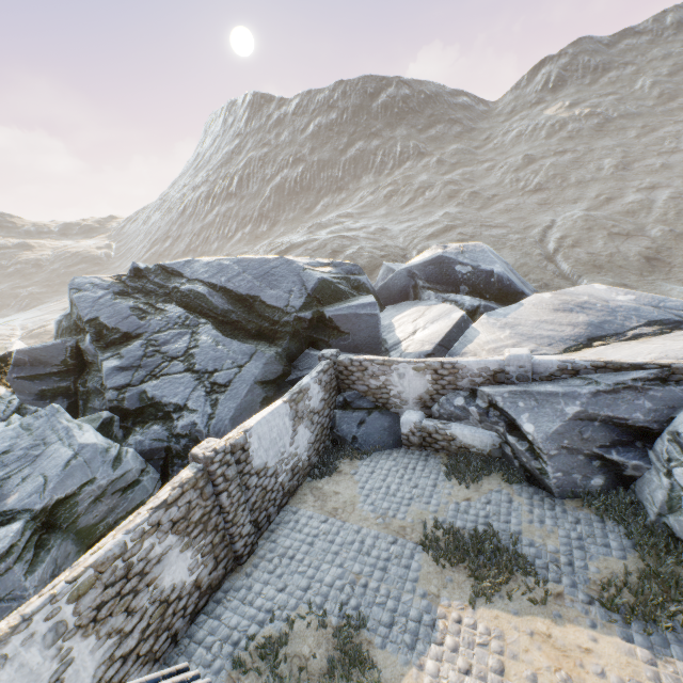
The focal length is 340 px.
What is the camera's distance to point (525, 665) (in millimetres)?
5895

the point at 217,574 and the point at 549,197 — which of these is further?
the point at 549,197

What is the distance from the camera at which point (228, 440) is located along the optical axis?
844 cm

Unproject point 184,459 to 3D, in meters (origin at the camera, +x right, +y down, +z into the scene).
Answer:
(-5.22, 3.91, 11.33)

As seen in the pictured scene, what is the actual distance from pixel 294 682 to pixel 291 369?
9.69 m

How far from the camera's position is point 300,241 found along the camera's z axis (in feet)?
143

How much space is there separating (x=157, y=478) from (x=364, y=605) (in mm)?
7547

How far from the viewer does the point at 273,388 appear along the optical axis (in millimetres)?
13227

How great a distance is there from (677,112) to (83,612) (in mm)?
88473

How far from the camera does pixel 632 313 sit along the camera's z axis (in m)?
13.9

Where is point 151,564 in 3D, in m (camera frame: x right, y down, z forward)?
(-3.64, 4.26, 6.53)

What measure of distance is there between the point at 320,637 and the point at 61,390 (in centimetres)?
1523

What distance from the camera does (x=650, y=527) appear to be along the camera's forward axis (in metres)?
7.62

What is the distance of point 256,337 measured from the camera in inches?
593

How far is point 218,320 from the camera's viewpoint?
15164mm

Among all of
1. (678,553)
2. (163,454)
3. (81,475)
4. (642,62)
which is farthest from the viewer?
(642,62)

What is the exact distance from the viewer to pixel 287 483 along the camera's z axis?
10.3m

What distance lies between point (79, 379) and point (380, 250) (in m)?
30.3

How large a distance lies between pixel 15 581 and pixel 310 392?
7886 mm

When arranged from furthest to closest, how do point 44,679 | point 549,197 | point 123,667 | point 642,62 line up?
point 642,62, point 549,197, point 123,667, point 44,679

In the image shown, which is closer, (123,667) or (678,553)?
(123,667)

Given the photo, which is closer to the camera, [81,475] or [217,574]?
[217,574]

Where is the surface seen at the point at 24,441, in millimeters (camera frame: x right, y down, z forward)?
(-9217, 2897, 9914)
